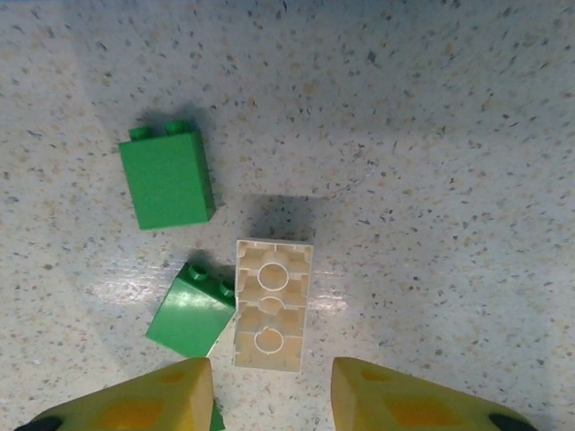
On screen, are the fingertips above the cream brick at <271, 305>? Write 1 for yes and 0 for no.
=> 0
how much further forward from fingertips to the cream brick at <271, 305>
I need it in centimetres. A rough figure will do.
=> 7 cm
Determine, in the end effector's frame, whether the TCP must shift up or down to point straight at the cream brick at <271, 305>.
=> down
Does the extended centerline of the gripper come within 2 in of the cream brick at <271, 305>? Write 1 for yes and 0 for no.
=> 1
